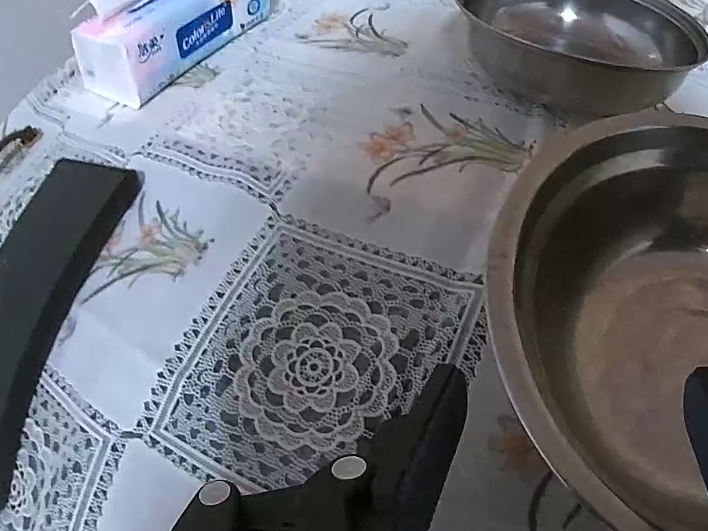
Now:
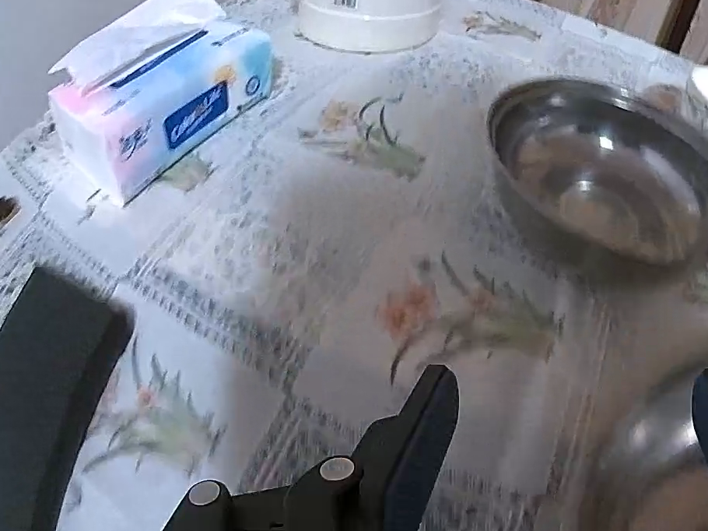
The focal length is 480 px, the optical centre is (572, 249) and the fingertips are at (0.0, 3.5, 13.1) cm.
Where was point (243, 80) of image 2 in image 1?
[244, 1]
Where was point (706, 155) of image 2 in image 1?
[661, 11]
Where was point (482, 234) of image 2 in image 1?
[459, 88]
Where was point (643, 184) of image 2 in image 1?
[608, 47]
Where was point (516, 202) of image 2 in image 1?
[487, 40]
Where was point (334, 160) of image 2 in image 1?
[327, 50]
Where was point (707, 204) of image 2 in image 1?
[667, 49]
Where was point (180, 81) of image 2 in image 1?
[189, 0]
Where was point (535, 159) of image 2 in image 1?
[507, 29]
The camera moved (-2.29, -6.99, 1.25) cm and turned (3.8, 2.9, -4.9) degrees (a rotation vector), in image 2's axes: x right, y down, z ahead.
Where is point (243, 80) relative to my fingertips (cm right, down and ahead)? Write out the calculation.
Same point in image 1: (244, 1)
Lens distortion: too large to triangulate
Estimated depth ≈ 21.9 cm
Right of the camera ≈ -19.2 cm
Down from the camera ≈ -9.9 cm
Offset = (right, down, depth) − fingertips = (-19.2, -9.9, 21.9) − (0.0, 3.5, 13.1) = (-19.2, -13.4, 8.8) cm
Would the fingertips close on that exact spot? no
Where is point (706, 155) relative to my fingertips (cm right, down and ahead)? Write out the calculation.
Same point in image 1: (661, 11)
Lens distortion: too large to triangulate
Estimated depth ≈ 27.6 cm
Right of the camera ≈ 8.1 cm
Down from the camera ≈ -5.7 cm
Offset = (right, down, depth) − fingertips = (8.1, -5.7, 27.6) − (0.0, 3.5, 13.1) = (8.1, -9.2, 14.5) cm
Would the fingertips close on that exact spot? no
